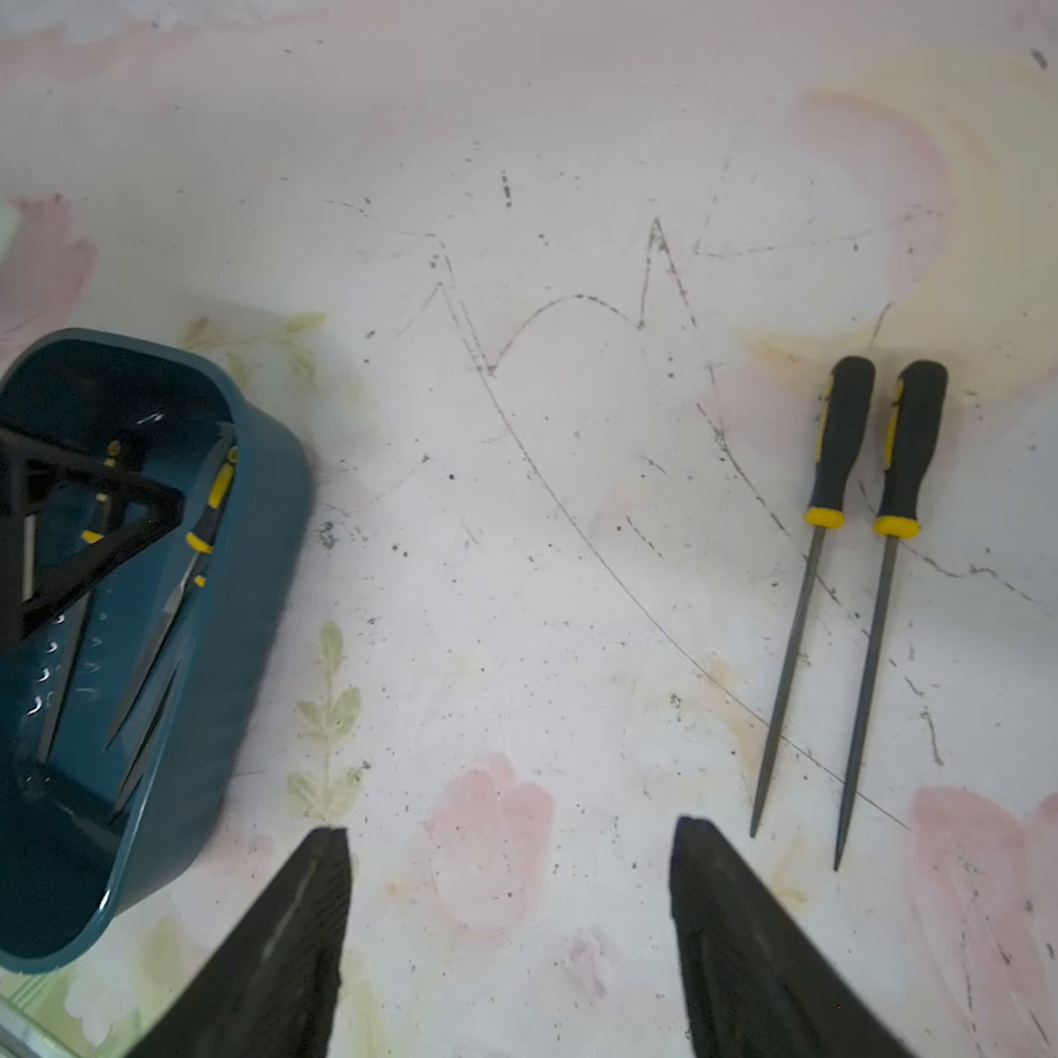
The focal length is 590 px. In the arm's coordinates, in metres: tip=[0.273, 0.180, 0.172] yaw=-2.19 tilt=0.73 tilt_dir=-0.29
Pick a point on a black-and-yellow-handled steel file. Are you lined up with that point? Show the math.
Black-and-yellow-handled steel file: pixel (920, 391)
Where the gripper would land, going straight down: (615, 738)
Offset right in the image ~ 0.117 m
Offset up in the image ~ 0.120 m
Image right, in the arm's axes = (cos(yaw), sin(yaw)) = (cos(-2.19), sin(-2.19)) = (-0.580, -0.814)
Image up, in the arm's axes = (-sin(yaw), cos(yaw)) = (0.814, -0.580)
Move = offset right * image right + offset up * image up = 0.117 * (-0.580, -0.814) + 0.120 * (0.814, -0.580) = (0.030, -0.165) m
Goal = tip + move = (0.273, 0.180) + (0.030, -0.165) = (0.303, 0.015) m
Distance to move = sqrt(0.030**2 + (-0.165)**2) = 0.168 m
Lined up (within 0.02 m)? 0.168 >= 0.02, so no
